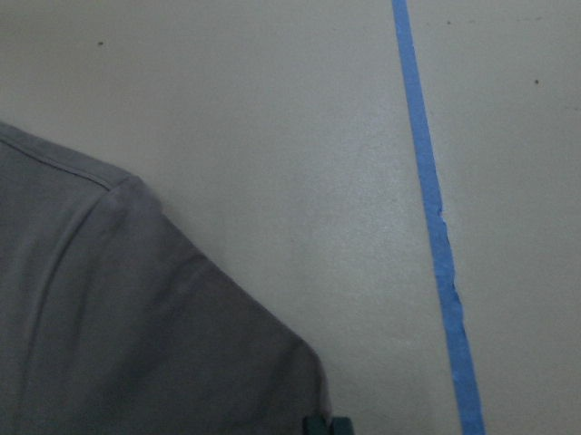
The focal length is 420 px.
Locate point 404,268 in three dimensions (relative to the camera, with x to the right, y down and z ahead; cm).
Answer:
(5.7, 2.7, 21.2)

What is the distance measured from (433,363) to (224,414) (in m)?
0.096

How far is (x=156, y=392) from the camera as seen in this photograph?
0.192 metres

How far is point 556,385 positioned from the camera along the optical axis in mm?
183

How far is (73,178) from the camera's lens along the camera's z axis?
0.249 metres

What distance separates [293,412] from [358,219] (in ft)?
0.331

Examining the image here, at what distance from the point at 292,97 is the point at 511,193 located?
14.2 cm

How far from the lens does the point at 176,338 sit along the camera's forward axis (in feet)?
0.665

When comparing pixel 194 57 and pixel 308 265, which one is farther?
pixel 194 57

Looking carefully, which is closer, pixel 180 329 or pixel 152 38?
pixel 180 329

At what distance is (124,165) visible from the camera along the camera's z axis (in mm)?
254

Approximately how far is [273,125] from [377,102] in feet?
0.219

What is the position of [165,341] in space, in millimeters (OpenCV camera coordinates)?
(-61, 60, 202)

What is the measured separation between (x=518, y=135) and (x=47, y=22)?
1.137 feet

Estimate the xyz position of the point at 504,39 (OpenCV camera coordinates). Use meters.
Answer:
(0.144, -0.120, 0.283)

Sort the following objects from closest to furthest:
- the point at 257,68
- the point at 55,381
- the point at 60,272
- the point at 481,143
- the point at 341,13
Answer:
the point at 55,381
the point at 60,272
the point at 481,143
the point at 257,68
the point at 341,13

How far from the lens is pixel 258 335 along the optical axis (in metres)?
0.201

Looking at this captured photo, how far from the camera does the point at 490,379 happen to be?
0.186 meters

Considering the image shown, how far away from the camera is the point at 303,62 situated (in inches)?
11.21

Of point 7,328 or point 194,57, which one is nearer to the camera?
point 7,328

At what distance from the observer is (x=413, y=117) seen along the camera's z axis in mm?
257

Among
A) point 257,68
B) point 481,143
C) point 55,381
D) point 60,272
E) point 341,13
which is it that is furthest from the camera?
point 341,13

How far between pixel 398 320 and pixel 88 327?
0.152m
